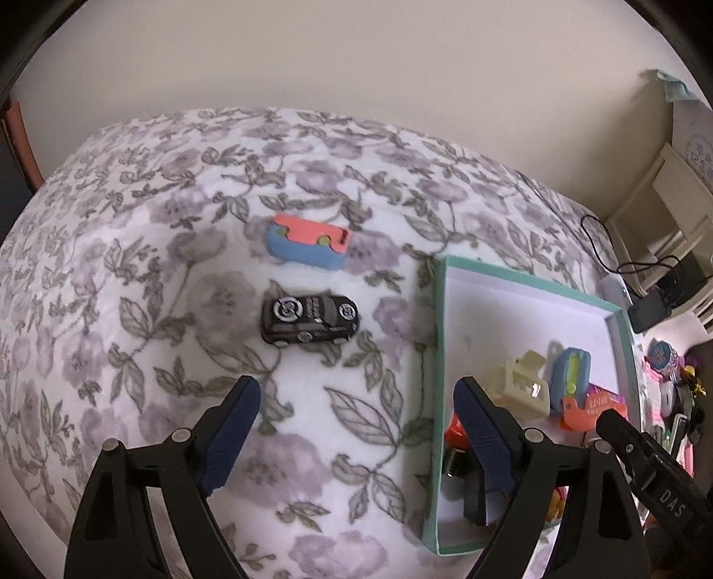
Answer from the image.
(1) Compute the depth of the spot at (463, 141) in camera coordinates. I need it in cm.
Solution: Depth: 39.9cm.
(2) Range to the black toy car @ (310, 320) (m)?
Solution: The depth is 0.184m.
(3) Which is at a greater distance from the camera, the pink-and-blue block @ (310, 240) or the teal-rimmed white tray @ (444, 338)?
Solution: The pink-and-blue block, I'd say.
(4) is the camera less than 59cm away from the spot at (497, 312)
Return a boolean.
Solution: True
